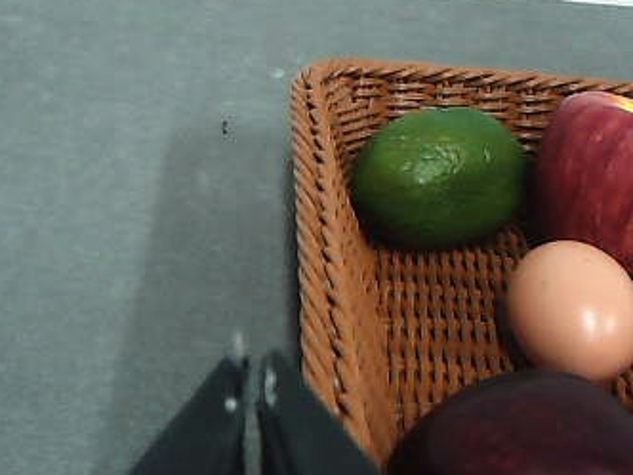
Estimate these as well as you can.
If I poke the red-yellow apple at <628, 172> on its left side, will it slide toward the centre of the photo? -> No.
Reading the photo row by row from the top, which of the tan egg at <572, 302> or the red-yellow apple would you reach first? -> The red-yellow apple.
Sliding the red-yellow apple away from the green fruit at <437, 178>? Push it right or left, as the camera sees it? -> Right.
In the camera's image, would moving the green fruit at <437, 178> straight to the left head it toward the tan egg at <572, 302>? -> No.
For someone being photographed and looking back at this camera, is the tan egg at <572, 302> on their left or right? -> Left.
